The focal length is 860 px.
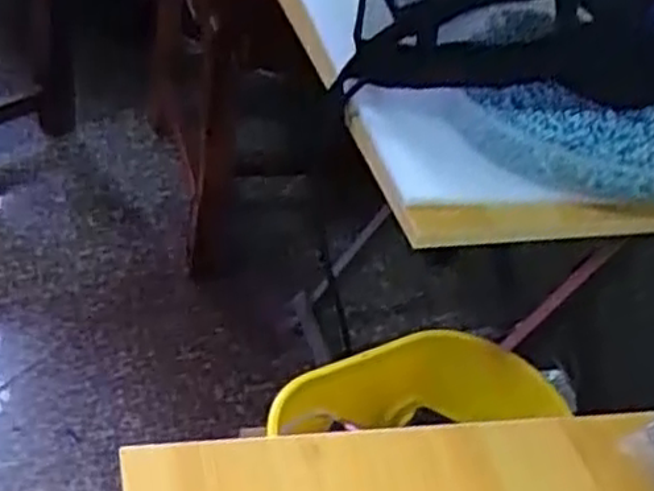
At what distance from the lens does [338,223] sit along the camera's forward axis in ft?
4.625

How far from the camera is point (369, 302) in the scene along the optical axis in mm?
1329

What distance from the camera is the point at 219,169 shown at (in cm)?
139.1

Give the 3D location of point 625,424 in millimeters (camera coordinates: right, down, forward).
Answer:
(149, 92, 451)

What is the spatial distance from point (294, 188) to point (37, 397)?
0.545m

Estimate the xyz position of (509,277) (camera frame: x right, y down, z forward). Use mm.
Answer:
(271, 53, 1356)

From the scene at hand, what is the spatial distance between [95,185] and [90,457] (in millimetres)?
532

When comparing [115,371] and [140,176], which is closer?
[115,371]

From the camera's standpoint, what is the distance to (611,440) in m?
0.442

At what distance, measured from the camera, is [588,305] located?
4.487ft

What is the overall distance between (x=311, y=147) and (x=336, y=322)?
28.9 centimetres

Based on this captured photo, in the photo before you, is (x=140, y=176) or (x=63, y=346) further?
(x=140, y=176)

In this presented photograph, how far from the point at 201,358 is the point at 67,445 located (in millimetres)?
220

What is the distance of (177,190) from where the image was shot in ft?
4.578

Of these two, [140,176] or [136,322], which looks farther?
[140,176]

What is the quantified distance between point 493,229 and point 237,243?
931mm

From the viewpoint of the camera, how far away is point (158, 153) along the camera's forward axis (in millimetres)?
1464

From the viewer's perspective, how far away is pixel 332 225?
1.418 m

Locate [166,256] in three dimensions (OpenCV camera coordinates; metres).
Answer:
(-0.245, 0.017, 1.292)

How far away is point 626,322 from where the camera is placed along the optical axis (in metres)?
1.410

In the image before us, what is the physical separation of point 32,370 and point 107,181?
16.46 inches
